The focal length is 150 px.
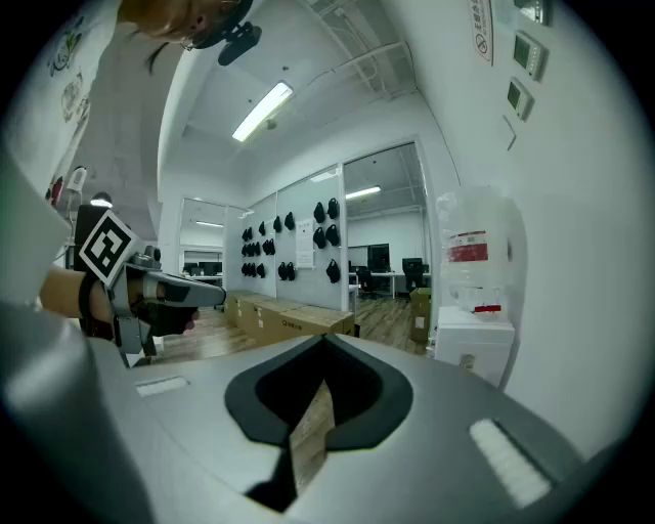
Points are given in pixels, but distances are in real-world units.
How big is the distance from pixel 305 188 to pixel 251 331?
2241 millimetres

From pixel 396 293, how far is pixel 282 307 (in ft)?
12.349

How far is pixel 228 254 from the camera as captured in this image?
9.613ft

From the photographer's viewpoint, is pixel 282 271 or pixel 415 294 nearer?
pixel 415 294

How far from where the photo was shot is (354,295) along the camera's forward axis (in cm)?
231.3

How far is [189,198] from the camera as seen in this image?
7.627ft

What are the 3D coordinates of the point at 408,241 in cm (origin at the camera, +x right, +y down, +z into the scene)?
(259.3, -52.5, 455.4)

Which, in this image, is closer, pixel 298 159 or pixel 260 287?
pixel 298 159

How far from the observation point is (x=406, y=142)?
1342 mm

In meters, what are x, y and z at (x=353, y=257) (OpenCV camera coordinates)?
(0.957, -0.008, 5.470)

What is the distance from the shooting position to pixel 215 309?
3.142m

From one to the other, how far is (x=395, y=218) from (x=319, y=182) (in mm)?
3661

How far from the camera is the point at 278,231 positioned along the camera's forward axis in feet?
8.020

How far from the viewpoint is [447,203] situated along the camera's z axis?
0.473 m

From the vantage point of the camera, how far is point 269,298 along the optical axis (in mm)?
2366

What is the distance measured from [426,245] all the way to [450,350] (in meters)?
4.708

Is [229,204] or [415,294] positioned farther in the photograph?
[229,204]

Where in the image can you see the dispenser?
(476,329)
